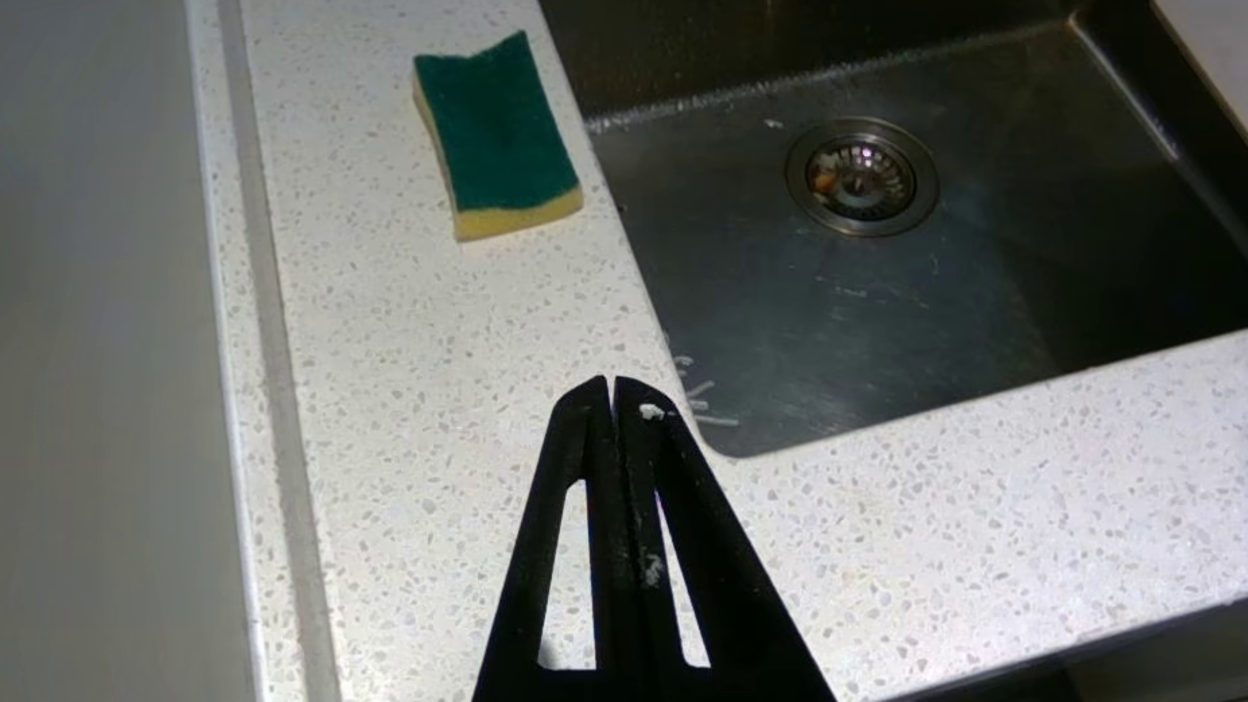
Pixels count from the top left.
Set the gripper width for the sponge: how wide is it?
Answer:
It's about 55 millimetres across.
